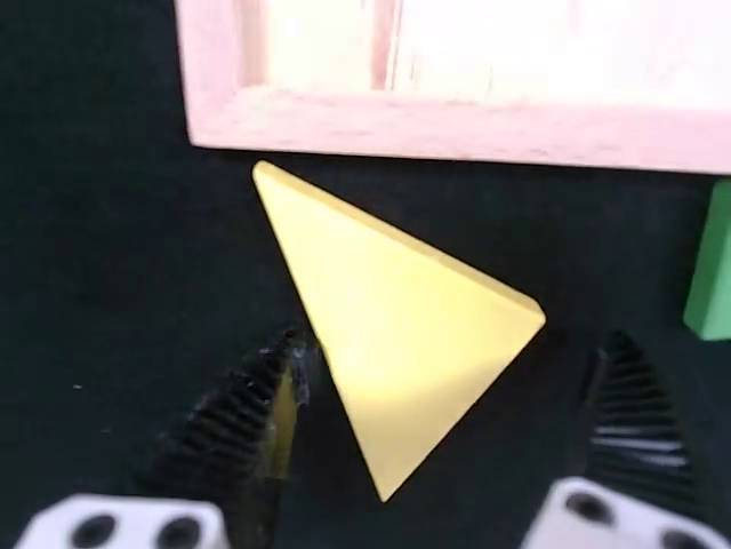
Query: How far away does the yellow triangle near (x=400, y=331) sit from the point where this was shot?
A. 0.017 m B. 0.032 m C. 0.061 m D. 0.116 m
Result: D
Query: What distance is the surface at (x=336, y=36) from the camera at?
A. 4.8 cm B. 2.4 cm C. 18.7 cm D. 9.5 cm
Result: D
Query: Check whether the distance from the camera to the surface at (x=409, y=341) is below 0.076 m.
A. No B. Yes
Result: A
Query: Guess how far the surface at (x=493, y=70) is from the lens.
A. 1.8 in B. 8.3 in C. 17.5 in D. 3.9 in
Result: D
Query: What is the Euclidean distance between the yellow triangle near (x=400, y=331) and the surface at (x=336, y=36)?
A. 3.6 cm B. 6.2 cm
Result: B
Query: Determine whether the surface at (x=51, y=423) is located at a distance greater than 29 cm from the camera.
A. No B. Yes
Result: A
